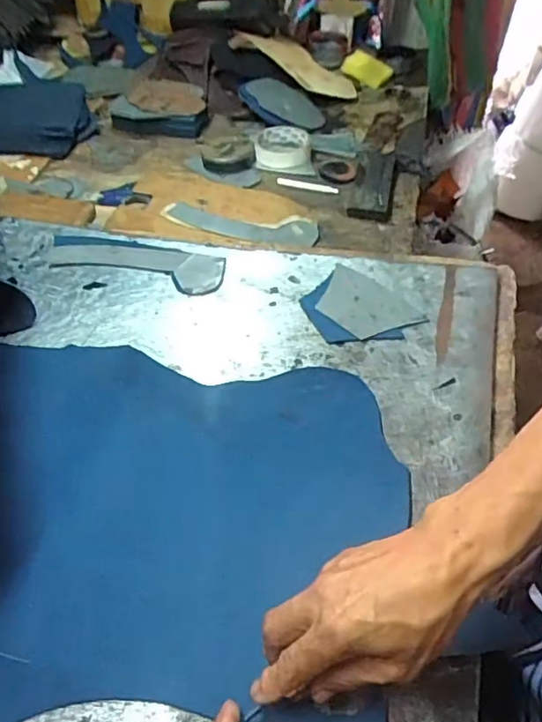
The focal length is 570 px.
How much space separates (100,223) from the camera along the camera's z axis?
80.8cm

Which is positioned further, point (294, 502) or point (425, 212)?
point (425, 212)

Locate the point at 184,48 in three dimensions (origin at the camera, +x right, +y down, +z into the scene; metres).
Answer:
(-0.159, -0.570, 1.070)

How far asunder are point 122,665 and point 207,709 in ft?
0.223

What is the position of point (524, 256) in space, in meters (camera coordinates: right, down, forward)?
(0.933, -0.380, 2.165)

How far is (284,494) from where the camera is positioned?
48.6cm

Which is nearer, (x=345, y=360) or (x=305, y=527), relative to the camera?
(x=305, y=527)

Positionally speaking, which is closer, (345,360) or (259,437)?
(259,437)

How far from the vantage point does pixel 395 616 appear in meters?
0.314

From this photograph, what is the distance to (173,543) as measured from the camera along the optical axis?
1.501ft

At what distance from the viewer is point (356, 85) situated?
1086 mm

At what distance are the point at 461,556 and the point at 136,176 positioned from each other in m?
0.735

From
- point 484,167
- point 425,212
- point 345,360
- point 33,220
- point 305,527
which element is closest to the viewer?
point 305,527

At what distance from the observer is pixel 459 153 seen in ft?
3.932

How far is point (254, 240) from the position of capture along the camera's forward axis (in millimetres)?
733

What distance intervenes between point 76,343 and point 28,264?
0.162 meters

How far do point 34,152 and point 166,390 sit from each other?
0.574 metres

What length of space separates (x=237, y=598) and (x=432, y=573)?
17.2 centimetres

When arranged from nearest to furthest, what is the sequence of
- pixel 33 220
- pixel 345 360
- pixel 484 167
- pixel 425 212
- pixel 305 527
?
pixel 305 527 < pixel 345 360 < pixel 33 220 < pixel 484 167 < pixel 425 212

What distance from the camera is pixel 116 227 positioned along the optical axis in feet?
2.510

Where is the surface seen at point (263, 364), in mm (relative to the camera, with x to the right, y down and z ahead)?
(-8, 4, 576)

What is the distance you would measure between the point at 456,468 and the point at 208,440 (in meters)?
0.216

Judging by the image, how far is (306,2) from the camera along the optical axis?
114.0 centimetres
